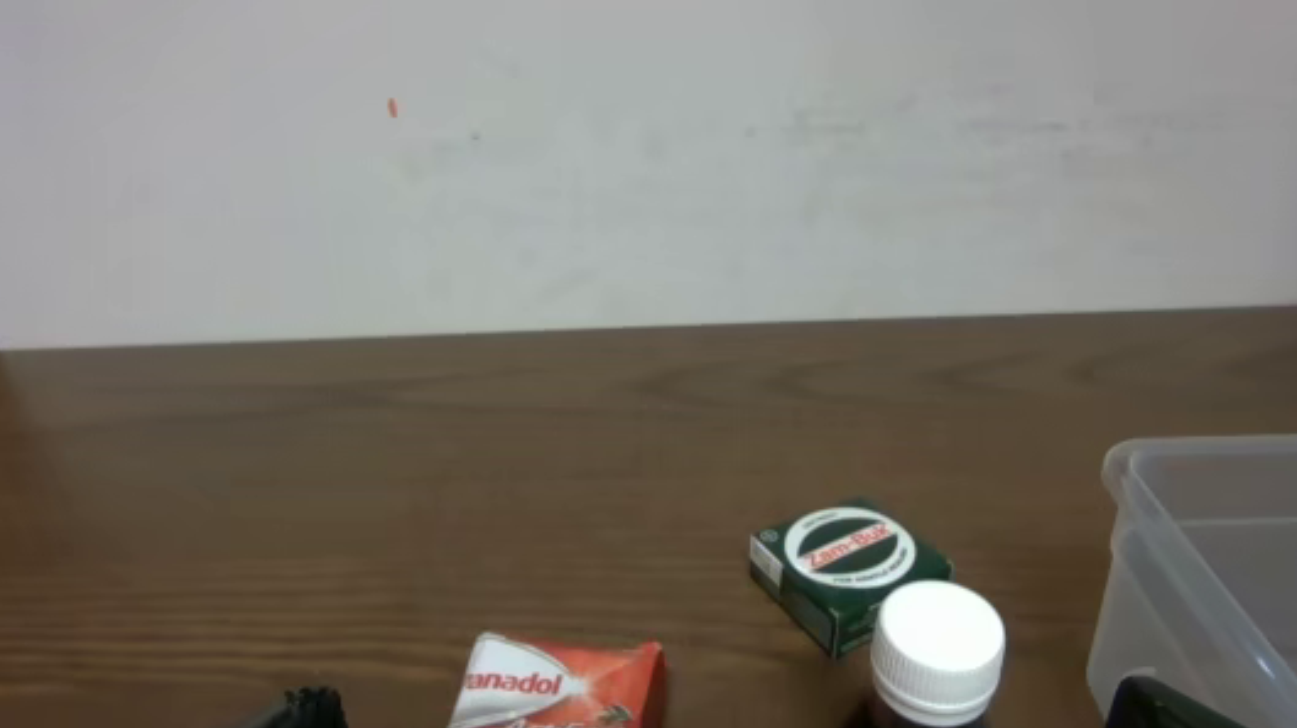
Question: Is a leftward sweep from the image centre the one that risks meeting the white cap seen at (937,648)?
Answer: no

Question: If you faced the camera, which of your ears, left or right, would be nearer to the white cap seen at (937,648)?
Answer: left

